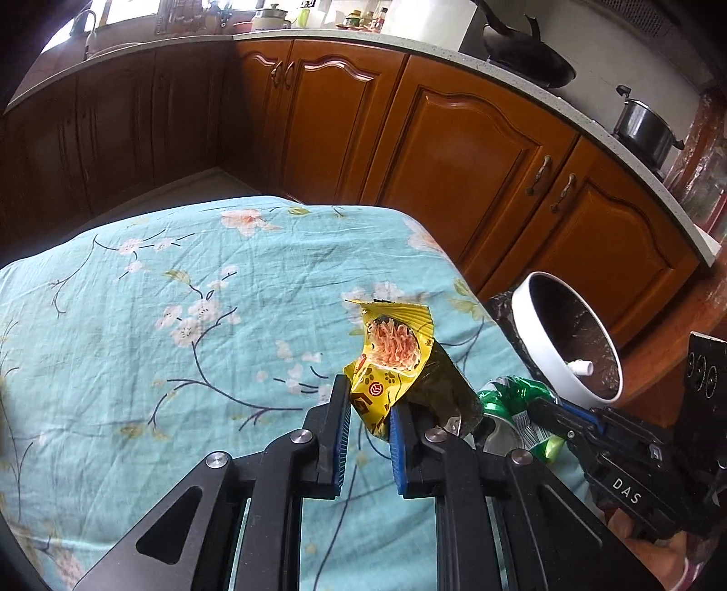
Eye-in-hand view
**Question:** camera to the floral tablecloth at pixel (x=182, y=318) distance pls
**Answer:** 0.184 m.

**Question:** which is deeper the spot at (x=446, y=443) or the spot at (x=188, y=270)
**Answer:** The spot at (x=188, y=270).

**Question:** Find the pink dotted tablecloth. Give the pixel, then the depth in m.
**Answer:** I can't spot any pink dotted tablecloth.

